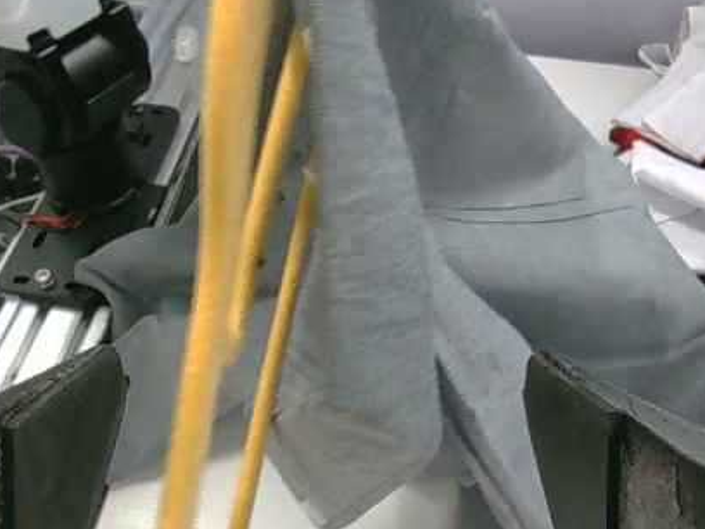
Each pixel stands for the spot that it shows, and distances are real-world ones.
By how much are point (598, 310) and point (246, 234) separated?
0.237 metres

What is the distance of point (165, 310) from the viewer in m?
0.429

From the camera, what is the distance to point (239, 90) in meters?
0.117

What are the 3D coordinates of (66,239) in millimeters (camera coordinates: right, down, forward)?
(-195, -17, 462)

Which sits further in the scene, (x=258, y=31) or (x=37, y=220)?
(x=37, y=220)

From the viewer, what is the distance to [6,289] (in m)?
0.435

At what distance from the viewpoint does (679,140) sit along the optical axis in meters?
0.526

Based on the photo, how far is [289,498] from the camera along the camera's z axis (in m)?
0.365

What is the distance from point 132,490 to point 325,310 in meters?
0.275

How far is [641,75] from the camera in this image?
62.6cm

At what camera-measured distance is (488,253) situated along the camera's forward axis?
30.3 centimetres

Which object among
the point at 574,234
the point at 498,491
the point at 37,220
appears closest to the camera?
the point at 498,491

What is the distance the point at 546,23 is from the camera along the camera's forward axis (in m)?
0.660

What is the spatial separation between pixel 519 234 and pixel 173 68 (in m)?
0.409

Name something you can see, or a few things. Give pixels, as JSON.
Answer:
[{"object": "hanger bars", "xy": [239, 215]}]

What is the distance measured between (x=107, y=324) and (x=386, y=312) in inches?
13.20

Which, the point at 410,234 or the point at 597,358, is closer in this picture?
the point at 410,234

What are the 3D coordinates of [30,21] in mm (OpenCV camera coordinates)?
(-165, -124, 348)
